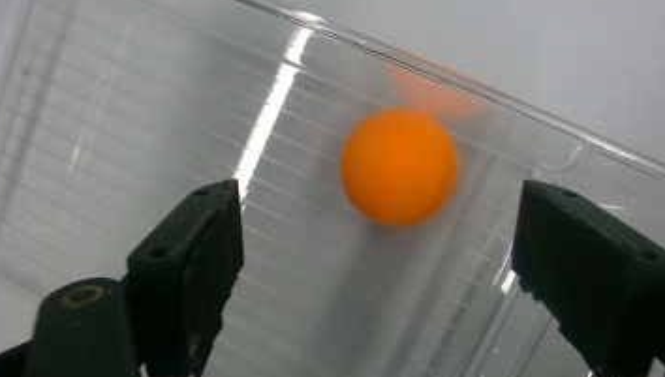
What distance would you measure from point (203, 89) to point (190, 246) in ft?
0.393

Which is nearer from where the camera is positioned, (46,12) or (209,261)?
(209,261)

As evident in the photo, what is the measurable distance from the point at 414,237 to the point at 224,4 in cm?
12.5

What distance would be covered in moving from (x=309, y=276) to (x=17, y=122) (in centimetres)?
15.8

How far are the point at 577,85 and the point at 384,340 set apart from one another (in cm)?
12.5

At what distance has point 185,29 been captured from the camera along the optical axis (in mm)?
175

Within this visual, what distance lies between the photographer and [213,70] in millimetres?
173

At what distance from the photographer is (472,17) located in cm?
15.2

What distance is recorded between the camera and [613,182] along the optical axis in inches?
5.81

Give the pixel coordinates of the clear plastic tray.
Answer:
[132, 115]

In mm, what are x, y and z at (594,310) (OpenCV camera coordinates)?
(48, 22, 74)

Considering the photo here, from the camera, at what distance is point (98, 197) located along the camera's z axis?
19.0 centimetres

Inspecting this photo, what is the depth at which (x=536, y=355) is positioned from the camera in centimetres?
15.8

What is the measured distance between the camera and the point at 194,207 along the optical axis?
0.086 m

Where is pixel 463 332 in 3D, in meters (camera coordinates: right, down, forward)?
(0.053, 0.058, 0.163)

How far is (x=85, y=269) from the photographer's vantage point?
7.65 inches

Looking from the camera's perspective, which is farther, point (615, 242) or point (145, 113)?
point (145, 113)

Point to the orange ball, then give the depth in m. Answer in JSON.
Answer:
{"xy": [399, 167], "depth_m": 0.121}

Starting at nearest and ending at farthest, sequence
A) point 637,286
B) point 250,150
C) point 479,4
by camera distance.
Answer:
point 637,286 → point 479,4 → point 250,150
